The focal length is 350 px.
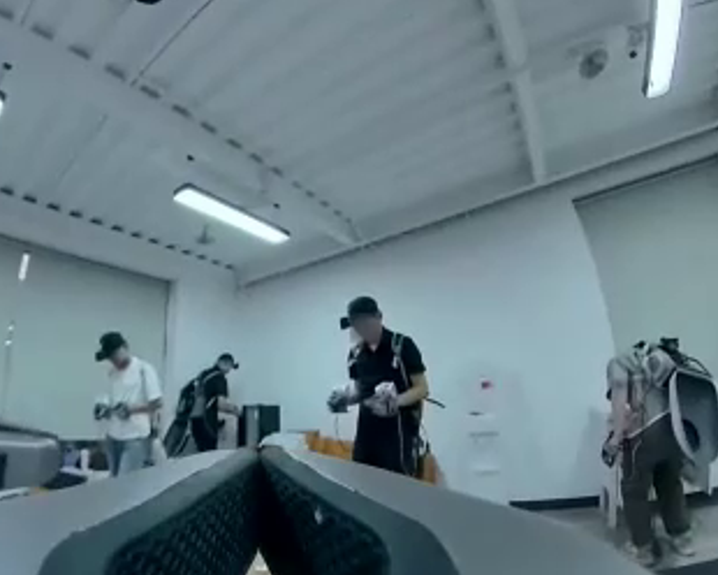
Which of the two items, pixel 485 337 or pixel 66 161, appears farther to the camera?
pixel 485 337

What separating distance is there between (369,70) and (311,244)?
2352mm

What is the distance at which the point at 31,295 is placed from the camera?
242.9cm

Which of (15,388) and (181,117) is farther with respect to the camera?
(15,388)

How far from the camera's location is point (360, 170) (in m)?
2.881

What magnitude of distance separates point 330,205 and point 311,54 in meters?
1.687

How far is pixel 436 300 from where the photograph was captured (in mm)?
3348

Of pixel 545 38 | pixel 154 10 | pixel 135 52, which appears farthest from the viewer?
pixel 545 38

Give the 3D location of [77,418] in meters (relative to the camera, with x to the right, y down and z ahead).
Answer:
(-2.686, 1.351, 2.610)

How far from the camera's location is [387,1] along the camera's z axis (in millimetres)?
1495

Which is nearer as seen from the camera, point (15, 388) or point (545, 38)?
point (545, 38)

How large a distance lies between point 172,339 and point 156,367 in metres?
0.380

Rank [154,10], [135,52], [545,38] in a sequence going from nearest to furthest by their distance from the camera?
[154,10] < [135,52] < [545,38]

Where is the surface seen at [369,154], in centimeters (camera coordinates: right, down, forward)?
(10.8, -103.1, 268.1)

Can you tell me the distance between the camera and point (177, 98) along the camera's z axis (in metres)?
1.785

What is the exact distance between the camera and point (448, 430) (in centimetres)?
302.6

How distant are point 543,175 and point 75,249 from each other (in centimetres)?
439.7

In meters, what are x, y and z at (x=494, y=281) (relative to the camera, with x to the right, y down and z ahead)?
(1.191, -0.048, 3.139)

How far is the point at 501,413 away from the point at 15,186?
4.553m

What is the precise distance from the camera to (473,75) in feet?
6.712

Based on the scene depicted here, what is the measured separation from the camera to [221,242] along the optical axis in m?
3.809

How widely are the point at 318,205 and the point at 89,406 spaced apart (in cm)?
307.4

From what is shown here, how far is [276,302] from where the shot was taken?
13.891 ft
